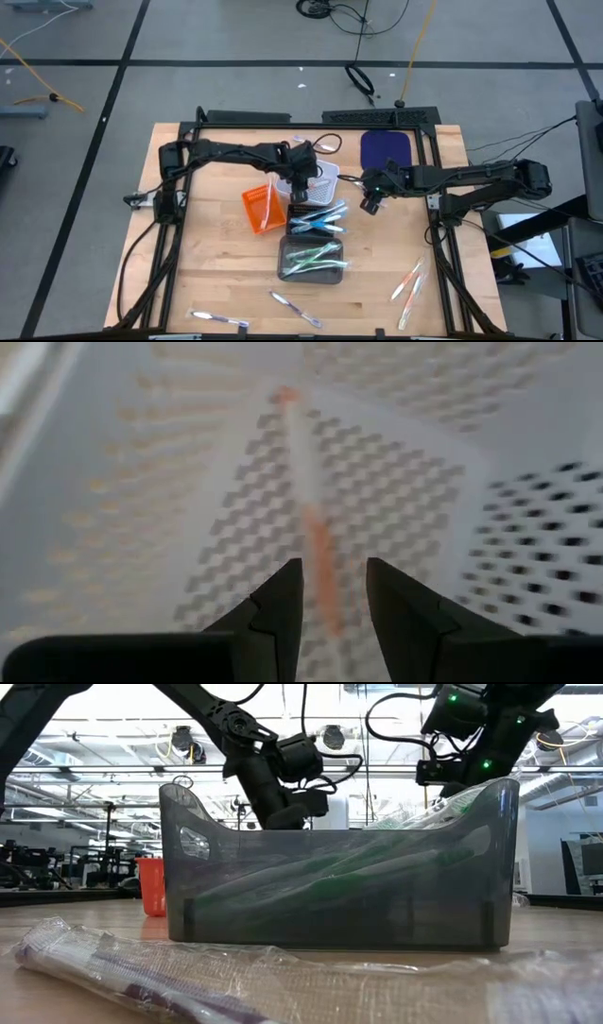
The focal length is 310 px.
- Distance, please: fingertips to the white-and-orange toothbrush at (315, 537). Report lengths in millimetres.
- 36 mm
